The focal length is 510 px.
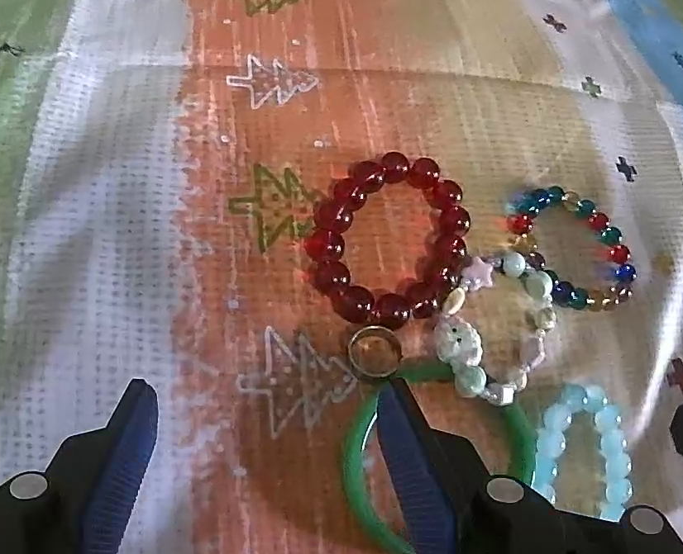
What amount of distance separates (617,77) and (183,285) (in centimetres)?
29.8

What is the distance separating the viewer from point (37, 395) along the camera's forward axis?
5.72 inches

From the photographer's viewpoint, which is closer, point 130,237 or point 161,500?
point 161,500

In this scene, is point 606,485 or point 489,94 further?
point 489,94

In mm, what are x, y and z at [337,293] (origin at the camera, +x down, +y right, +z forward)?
(6, -1, 186)

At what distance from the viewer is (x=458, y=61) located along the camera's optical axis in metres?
0.252

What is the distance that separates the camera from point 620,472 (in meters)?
0.183

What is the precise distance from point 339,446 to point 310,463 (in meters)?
0.012

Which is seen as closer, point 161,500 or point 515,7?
point 161,500

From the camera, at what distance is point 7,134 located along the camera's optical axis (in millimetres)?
180

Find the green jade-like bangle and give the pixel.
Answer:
(355, 481)

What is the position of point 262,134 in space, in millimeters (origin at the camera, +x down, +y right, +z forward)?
(-61, -33, 209)

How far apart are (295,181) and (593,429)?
6.40 inches

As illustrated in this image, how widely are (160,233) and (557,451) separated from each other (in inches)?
6.95

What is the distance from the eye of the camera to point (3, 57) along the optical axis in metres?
0.195

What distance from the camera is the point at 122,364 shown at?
15.8 centimetres

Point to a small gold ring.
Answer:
(374, 352)

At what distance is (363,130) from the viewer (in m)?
0.221

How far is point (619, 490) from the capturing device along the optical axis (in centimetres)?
17.9
